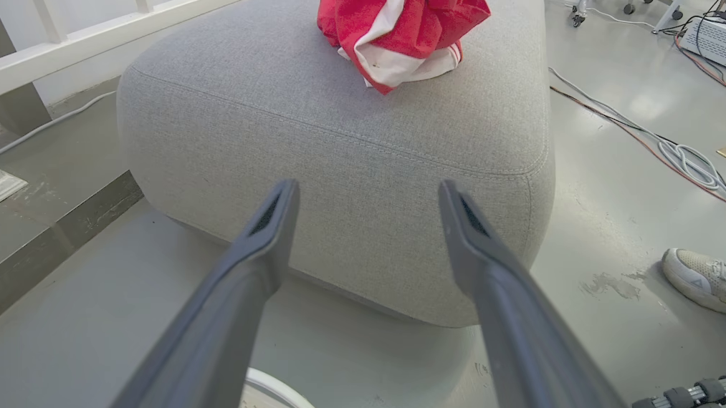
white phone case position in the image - No white phone case in view
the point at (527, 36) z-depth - 543 mm
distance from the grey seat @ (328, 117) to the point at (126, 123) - 263 mm
